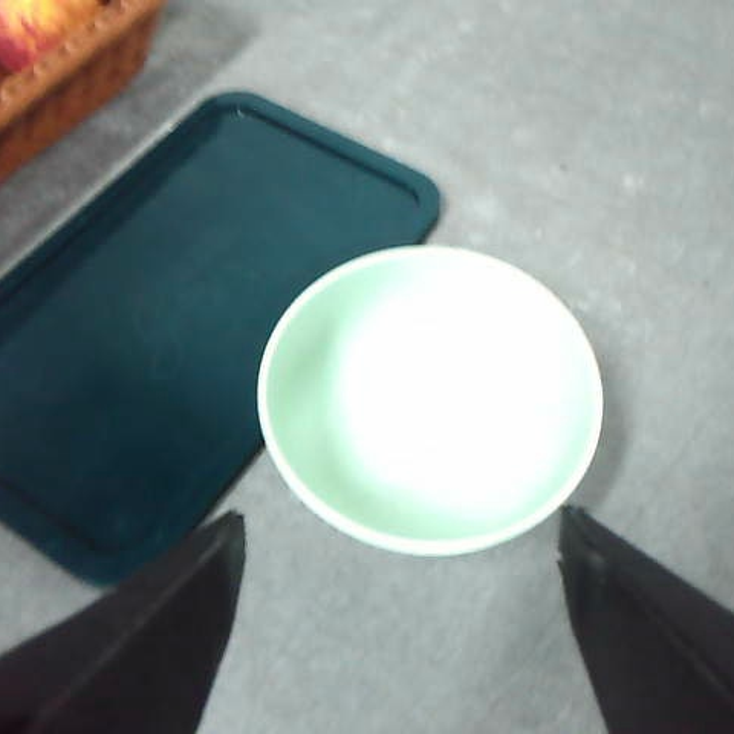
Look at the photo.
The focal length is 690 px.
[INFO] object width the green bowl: 13.8 centimeters
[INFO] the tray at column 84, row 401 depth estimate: 32.3 centimeters
